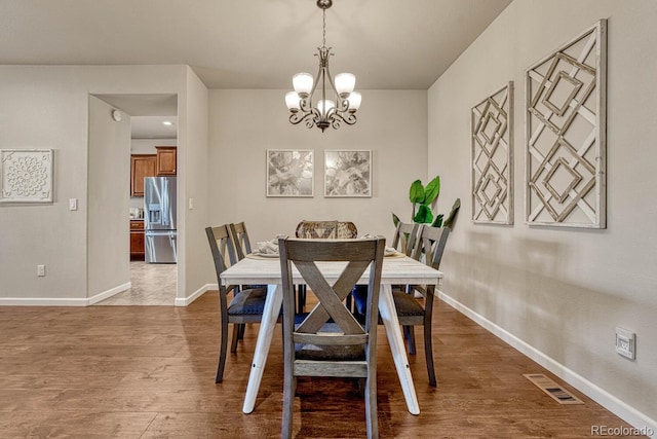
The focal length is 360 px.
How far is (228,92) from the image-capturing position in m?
4.64

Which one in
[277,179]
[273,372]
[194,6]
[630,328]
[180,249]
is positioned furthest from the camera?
[277,179]

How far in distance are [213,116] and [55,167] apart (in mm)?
1821

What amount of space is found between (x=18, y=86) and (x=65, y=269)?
2.06 meters

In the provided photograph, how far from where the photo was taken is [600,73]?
71.6 inches

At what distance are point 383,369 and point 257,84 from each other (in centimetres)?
366

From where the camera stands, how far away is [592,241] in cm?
191

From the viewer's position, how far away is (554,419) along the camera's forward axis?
1741 mm

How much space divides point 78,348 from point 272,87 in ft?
11.4

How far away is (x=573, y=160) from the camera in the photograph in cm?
203

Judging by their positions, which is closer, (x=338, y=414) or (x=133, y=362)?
(x=338, y=414)

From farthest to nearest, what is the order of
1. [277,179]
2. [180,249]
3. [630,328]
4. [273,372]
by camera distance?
1. [277,179]
2. [180,249]
3. [273,372]
4. [630,328]

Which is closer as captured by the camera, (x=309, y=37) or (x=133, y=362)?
(x=133, y=362)

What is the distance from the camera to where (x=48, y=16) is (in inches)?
115

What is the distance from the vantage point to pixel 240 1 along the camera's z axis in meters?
2.71

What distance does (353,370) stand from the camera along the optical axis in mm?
1523

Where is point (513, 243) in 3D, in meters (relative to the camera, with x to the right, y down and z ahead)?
(1.39, 0.18, 2.68)

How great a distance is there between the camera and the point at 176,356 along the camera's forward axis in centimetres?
252

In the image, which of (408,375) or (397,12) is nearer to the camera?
(408,375)

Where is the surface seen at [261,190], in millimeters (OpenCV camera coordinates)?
(-877, -375, 4652)

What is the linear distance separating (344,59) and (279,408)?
326 cm

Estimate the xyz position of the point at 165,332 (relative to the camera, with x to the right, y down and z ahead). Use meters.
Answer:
(-1.38, 0.96, 3.03)

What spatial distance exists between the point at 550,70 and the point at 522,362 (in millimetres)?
1890
